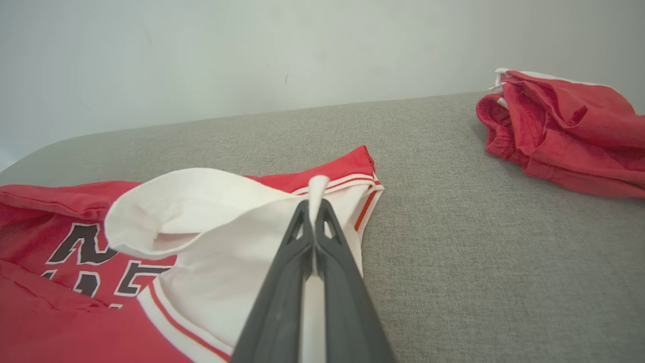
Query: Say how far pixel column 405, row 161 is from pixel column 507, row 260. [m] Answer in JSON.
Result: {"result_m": 0.116}
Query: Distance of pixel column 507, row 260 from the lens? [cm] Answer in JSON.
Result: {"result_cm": 15.2}
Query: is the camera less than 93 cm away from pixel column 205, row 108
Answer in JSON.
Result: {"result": true}
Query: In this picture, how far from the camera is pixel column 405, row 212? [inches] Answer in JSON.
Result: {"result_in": 7.5}
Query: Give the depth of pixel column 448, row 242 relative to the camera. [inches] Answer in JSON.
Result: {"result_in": 6.5}
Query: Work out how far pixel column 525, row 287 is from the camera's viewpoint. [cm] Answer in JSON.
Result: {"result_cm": 13.8}
